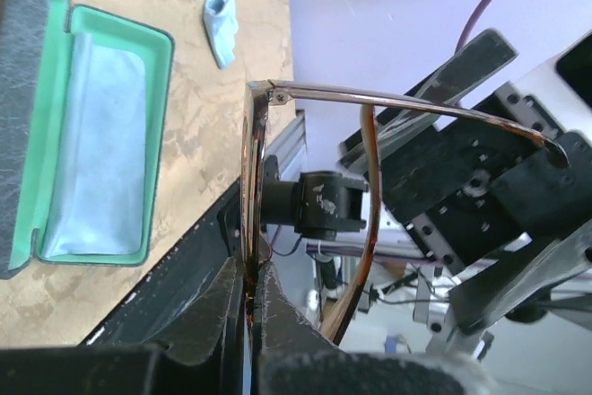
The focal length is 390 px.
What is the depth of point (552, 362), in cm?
260.4
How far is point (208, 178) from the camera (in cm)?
44.3
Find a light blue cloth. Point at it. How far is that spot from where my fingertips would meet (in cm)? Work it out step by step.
Where the fingertips would meet: at (251, 267), depth ≈ 14.8 cm
Light blue cloth: at (99, 193), depth ≈ 25.2 cm
Ahead = object depth − fingertip depth = 25.2 − 14.8 = 10.4 cm
Right of the fingertips ≈ -10.6 cm
Down from the fingertips ≈ -3.1 cm
Distance = √(ahead² + right² + down²) = √(10.4² + (-10.6)² + (-3.1)²) = 15.2 cm
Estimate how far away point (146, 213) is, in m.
0.258
